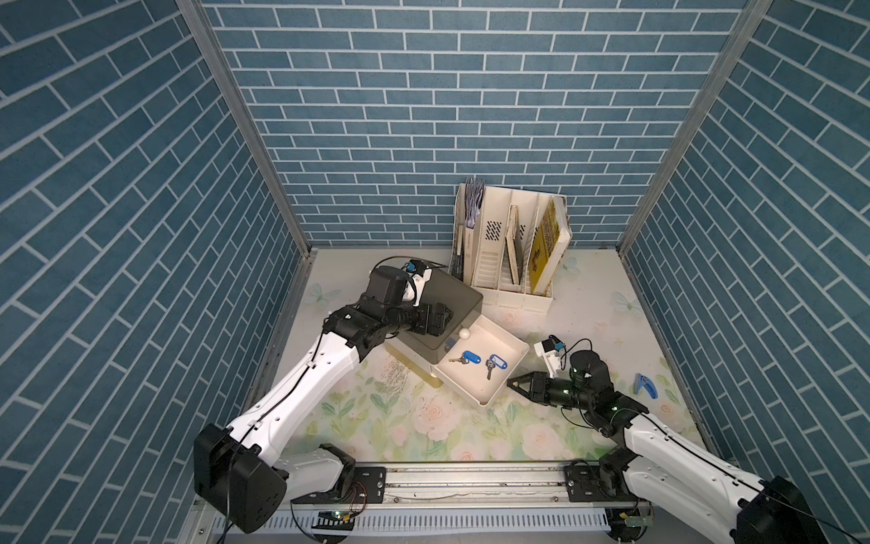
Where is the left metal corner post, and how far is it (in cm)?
(194, 12), 70.3 cm
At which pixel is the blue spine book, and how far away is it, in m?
(472, 209), 0.901 m
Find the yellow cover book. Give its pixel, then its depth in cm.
(550, 223), 97.4 cm
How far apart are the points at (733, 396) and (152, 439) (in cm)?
124.4
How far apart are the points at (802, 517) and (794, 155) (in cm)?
62.7
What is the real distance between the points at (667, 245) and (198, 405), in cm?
131.7
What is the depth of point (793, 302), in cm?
64.8
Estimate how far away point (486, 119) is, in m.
0.91
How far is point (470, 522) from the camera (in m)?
0.71
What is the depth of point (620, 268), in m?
1.20
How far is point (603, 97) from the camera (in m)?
0.86
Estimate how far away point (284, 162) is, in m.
1.00
